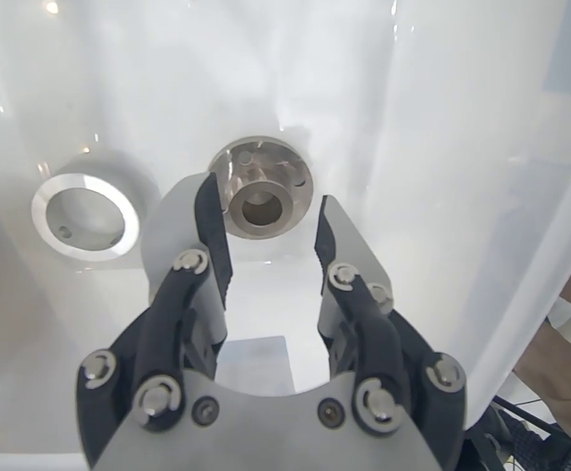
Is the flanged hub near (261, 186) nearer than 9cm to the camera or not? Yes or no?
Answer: No
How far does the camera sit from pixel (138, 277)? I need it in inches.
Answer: 6.9in
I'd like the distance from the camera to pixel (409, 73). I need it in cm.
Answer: 14.3cm
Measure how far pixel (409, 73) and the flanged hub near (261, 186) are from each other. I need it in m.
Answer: 0.091m
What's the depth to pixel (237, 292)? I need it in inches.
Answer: 7.7in
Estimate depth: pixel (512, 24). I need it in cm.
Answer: 13.8cm
